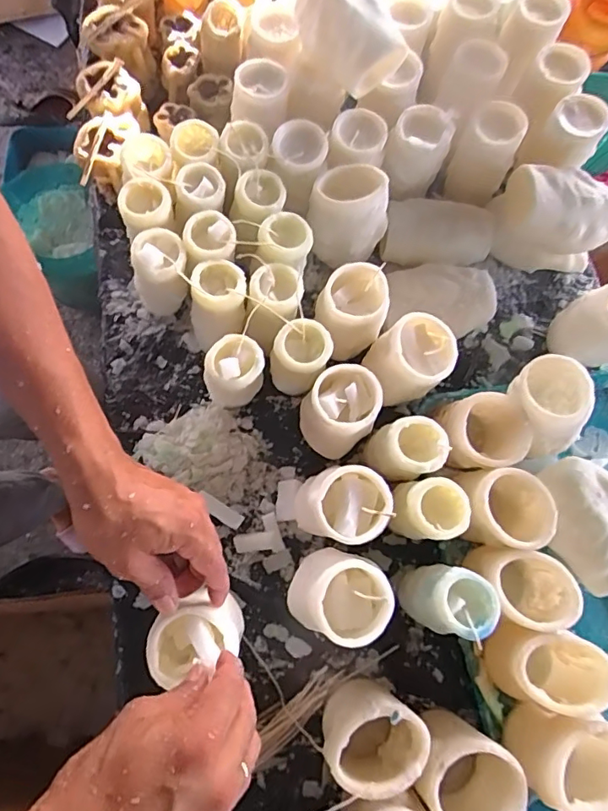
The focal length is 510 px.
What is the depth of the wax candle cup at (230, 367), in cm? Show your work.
Edge pixels: (234, 333), (234, 408)
Real span ≈ 7.3 cm
Apparent span = 408 − 333 = 75 px
Depth = focal length × real span ÷ apparent span = 510 × 7.3 ÷ 75 = 49.6 cm
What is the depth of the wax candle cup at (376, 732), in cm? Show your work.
Edge pixels: (372, 680), (372, 801)
Real span ≈ 10.1 cm
Apparent span = 801 − 680 = 121 px
Depth = focal length × real span ÷ apparent span = 510 × 10.1 ÷ 121 = 42.6 cm
